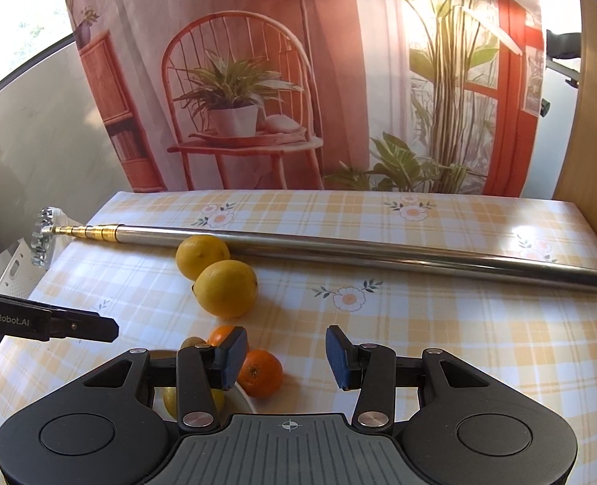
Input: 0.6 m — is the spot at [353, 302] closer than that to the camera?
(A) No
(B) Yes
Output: (B) Yes
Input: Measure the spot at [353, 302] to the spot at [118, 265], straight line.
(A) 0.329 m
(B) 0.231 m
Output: (A) 0.329 m
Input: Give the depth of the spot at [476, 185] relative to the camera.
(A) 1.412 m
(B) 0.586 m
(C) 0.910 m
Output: (B) 0.586 m
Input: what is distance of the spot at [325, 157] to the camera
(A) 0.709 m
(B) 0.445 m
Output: (A) 0.709 m
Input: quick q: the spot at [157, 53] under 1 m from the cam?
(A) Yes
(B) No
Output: (A) Yes
